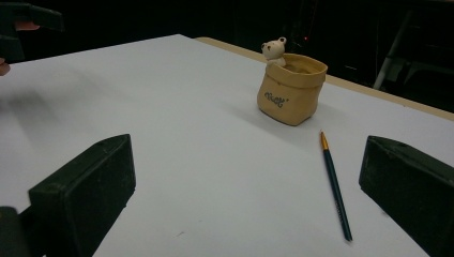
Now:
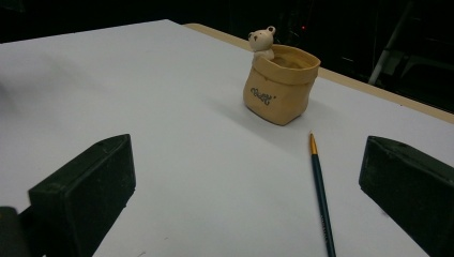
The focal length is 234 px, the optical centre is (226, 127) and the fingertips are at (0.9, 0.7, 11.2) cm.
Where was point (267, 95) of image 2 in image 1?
[280, 99]
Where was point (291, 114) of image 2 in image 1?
[303, 115]
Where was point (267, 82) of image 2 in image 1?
[280, 87]
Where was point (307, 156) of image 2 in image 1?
[319, 152]
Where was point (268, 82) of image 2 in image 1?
[281, 87]
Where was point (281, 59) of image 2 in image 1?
[291, 66]
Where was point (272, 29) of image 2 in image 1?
[283, 40]
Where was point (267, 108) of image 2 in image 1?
[280, 110]
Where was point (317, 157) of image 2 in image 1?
[328, 152]
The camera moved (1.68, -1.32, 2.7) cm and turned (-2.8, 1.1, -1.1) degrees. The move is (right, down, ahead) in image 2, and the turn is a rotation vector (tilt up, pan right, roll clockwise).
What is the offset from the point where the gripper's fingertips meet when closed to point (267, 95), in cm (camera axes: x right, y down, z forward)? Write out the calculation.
Same point in image 1: (280, 99)
Lens distortion: small
With the camera's turn undone = (280, 99) rotated by (2.8, -1.1, 1.1) degrees = (276, 88)
Parallax in x = 276 - 267 = 9 px, too small to triangulate
Depth by eye ≈ 27.6 cm
Right of the camera = (x - centre x) * depth / focal length = (267 - 226) * 27.6 / 234 = 4.8 cm
Down from the camera = (y - centre y) * depth / focal length = (95 - 127) * 27.6 / 234 = -3.8 cm
Offset = (right, down, depth) - fingertips = (4.8, -3.8, 27.6) - (0.9, 0.7, 11.2) = (3.9, -4.5, 16.4) cm
If I closed now, would that point be between the fingertips? no
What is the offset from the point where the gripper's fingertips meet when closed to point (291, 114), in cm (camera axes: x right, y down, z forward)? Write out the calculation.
Same point in image 1: (303, 115)
Lens distortion: small
With the camera's turn undone = (303, 115) rotated by (2.8, -1.1, 1.1) degrees = (299, 105)
Parallax in y = 105 - 114 = -9 px, too small to triangulate
Depth by eye ≈ 28.2 cm
Right of the camera = (x - centre x) * depth / focal length = (291 - 226) * 28.2 / 234 = 7.8 cm
Down from the camera = (y - centre y) * depth / focal length = (114 - 127) * 28.2 / 234 = -1.6 cm
Offset = (right, down, depth) - fingertips = (7.8, -1.6, 28.2) - (0.9, 0.7, 11.2) = (6.9, -2.3, 17.0) cm
If I closed now, would that point be between the fingertips? no
